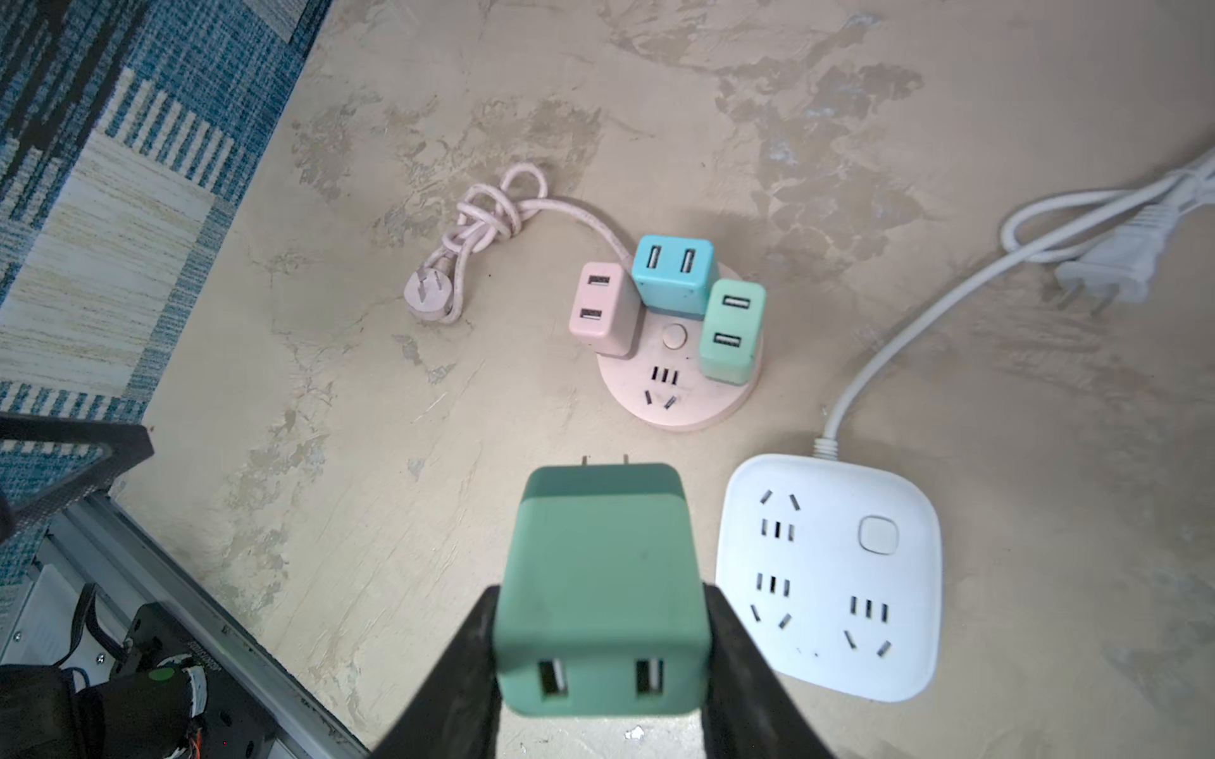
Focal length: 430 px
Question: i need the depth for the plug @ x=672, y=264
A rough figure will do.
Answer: Somewhere near 9 inches.

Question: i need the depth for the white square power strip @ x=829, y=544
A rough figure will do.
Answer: Somewhere near 8 inches.

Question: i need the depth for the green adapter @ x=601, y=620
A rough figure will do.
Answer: Somewhere near 3 inches.

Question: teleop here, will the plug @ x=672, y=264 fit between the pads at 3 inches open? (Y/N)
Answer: Y

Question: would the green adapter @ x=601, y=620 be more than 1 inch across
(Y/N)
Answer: Y

